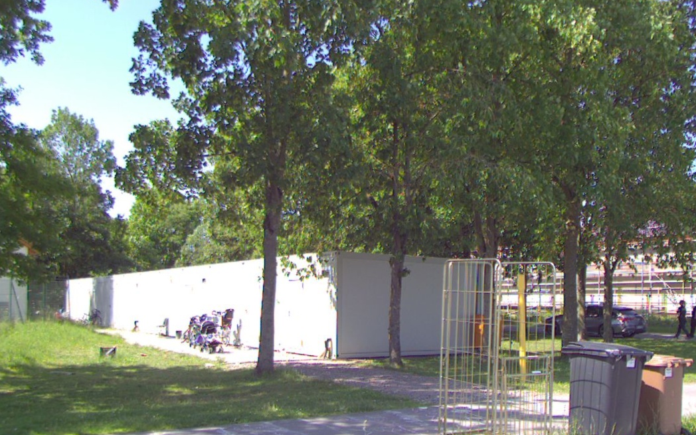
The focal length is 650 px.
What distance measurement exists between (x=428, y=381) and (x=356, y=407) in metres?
3.22

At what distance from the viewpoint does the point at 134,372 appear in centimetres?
1434

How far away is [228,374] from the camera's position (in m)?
12.9

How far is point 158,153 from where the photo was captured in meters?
14.6

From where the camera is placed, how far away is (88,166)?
59.0m

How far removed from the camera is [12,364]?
15091mm

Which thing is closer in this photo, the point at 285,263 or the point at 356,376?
the point at 356,376

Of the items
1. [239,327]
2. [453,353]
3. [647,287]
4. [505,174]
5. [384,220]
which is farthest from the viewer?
[647,287]

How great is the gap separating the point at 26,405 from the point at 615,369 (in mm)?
7903

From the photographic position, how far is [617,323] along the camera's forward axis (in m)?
27.8

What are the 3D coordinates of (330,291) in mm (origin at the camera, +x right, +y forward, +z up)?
(-501, 18117, -1972)

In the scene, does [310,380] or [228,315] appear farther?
[228,315]

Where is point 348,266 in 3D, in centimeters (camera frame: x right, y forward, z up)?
(-1, 1849, -134)

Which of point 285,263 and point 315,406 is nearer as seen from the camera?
point 315,406

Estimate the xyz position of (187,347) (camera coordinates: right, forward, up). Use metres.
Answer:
(-4.97, 19.82, -3.85)

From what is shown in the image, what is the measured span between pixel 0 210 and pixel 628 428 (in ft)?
34.8

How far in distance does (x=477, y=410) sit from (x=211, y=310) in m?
17.9

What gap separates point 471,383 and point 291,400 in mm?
3284

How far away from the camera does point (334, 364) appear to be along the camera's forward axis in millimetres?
14072

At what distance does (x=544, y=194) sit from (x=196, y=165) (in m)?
7.37

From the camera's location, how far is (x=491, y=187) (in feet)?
47.7

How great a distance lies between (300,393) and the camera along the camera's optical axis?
31.8 ft

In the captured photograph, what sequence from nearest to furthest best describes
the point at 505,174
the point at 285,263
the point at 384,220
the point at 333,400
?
the point at 333,400
the point at 505,174
the point at 384,220
the point at 285,263
